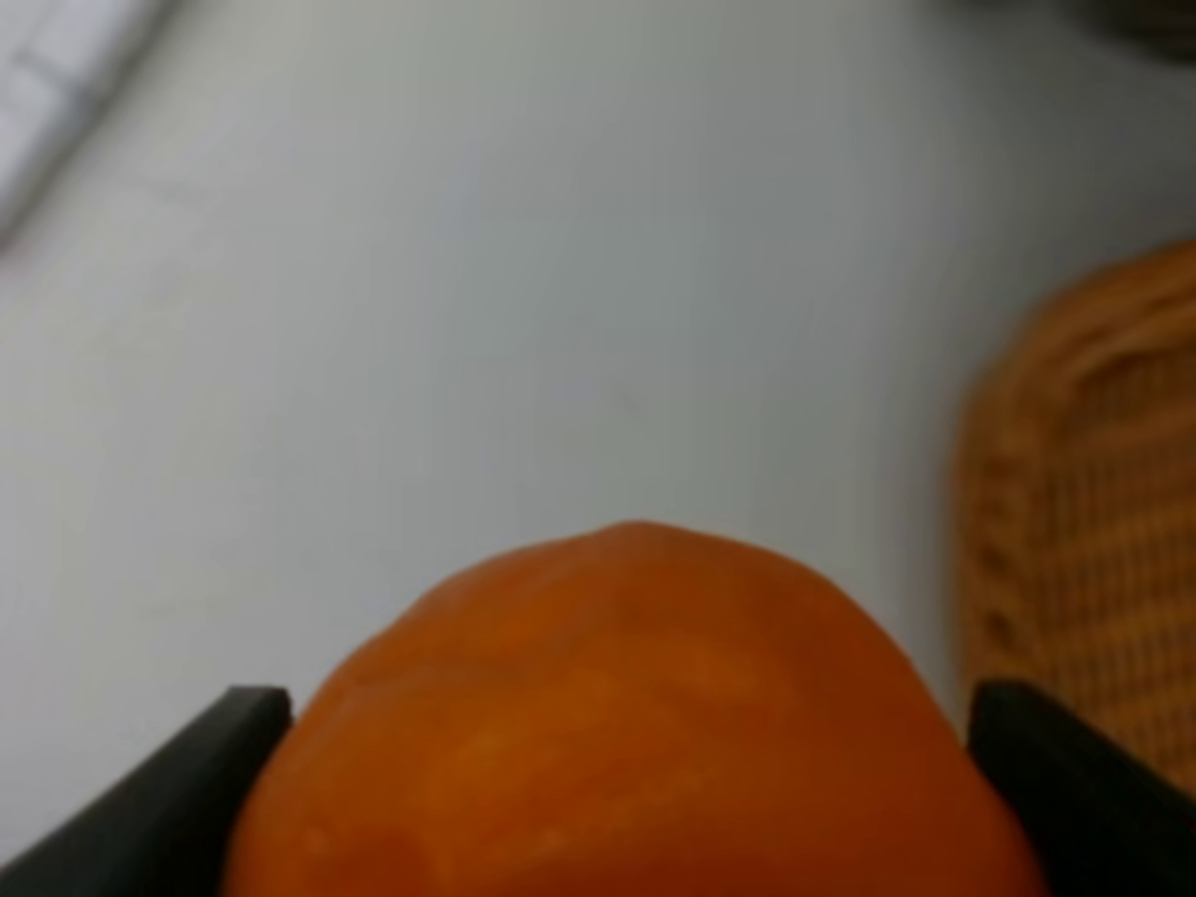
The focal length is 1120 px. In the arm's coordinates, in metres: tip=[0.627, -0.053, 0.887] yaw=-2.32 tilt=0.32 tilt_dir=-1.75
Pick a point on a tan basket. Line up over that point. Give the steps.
Tan basket: at (1077, 453)
Going straight down, the gripper lands at: (441, 455)
Gap right in the picture ≈ 0.142 m
Gap up in the picture ≈ -0.002 m
Picture right, in the arm's axes = (cos(yaw), sin(yaw)) = (cos(-2.32), sin(-2.32)) = (-0.681, -0.732)
Picture up, in the arm's axes = (-sin(yaw), cos(yaw)) = (0.732, -0.681)
Move = gap right × picture right + gap up × picture up = 0.142 × (-0.681, -0.732) + (-0.002) × (0.732, -0.681) = (-0.098, -0.103) m
New position = tip + move = (0.627, -0.053) + (-0.098, -0.103) = (0.529, -0.156) m
Distance to move = √((-0.098)² + (-0.103)²) = 0.142 m
Lined up to begin with (within 0.02 m)? 0.142 ≥ 0.02, so no
